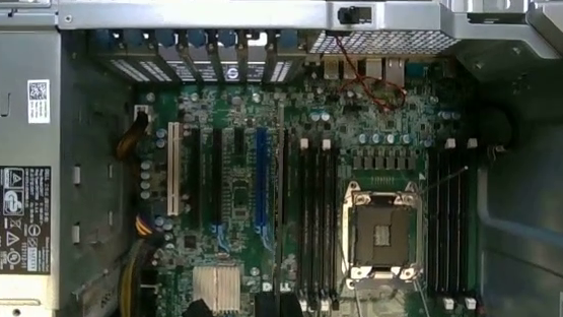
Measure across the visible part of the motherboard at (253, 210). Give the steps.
Physical span ≈ 31.3 cm
Endpoints: (137, 210), (469, 210)
Span in pixels = 469 - 137 = 332 px
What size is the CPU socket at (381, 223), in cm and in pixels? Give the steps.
Physical span ≈ 8.3 cm
Endpoints: (381, 191), (381, 278)
Span in pixels = 278 - 191 = 87 px
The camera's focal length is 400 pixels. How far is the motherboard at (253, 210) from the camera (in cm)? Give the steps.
Depth = focal length × physical span / span in pixels = 400 × 31.3 / 332 = 37.7 cm
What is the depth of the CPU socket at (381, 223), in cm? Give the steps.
Depth = focal length × physical span / span in pixels = 400 × 8.3 / 87 = 38.2 cm
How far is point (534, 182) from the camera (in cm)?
30.7
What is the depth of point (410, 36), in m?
0.297
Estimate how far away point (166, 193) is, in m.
0.382
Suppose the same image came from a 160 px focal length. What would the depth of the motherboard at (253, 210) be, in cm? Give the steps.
Depth = focal length × physical span / span in pixels = 160 × 31.3 / 332 = 15.1 cm
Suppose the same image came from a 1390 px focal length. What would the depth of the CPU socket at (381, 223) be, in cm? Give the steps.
Depth = focal length × physical span / span in pixels = 1390 × 8.3 / 87 = 132.6 cm
